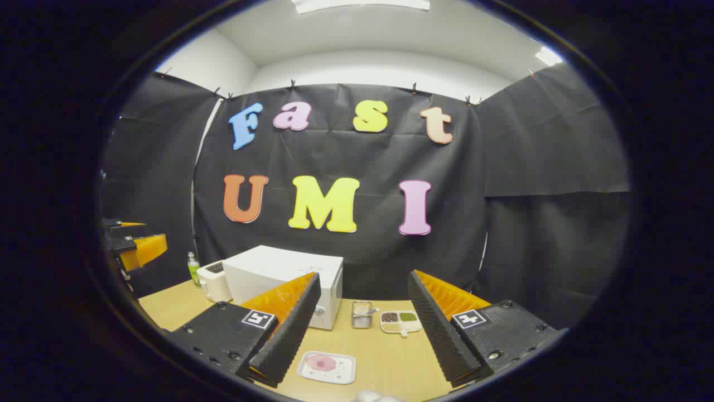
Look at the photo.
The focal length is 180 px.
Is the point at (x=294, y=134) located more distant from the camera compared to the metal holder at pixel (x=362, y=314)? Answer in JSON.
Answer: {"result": true}
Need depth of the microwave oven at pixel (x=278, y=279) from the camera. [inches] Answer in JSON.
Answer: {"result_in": 18.2}
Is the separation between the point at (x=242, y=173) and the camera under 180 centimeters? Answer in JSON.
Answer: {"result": true}
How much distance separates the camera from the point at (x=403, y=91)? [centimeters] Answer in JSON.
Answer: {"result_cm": 94.3}
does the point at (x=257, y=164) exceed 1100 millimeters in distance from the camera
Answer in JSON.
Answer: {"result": false}
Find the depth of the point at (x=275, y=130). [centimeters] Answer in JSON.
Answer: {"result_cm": 87.6}
